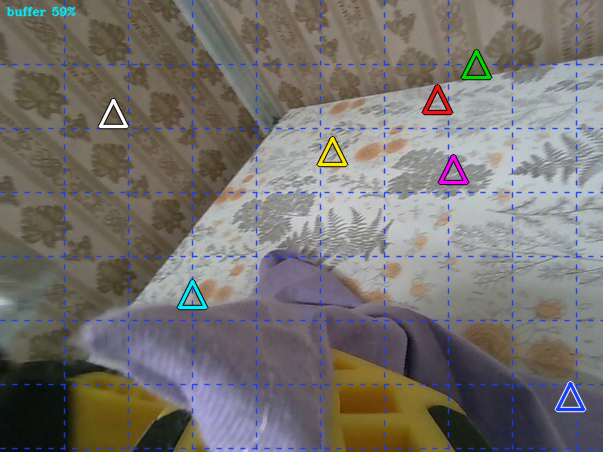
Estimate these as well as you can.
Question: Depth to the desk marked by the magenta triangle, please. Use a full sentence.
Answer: The distance from the camera to the desk marked by the magenta triangle is 0.425 meters.

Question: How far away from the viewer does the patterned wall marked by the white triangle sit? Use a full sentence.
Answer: From the lens, the patterned wall marked by the white triangle is about 0.609 meters away.

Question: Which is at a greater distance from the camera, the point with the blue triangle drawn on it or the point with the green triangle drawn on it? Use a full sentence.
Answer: Of the point with the blue triangle drawn on it and the point with the green triangle drawn on it, the one sitting further away is the point with the green triangle drawn on it.

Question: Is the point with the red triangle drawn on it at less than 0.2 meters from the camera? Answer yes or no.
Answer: No

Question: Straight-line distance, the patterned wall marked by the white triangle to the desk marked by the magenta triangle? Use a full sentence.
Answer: Between the patterned wall marked by the white triangle and the desk marked by the magenta triangle, the distance is 0.539 meters.

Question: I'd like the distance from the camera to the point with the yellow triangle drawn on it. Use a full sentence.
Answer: The distance between the lens and the point with the yellow triangle drawn on it is 0.584 meters.

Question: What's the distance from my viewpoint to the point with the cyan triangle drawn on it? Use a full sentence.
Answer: The point with the cyan triangle drawn on it has a depth from the camera of 0.516 meters.

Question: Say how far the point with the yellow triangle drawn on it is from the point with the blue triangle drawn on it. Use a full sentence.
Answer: The distance separating the point with the yellow triangle drawn on it and the point with the blue triangle drawn on it is roughly 0.445 meters.

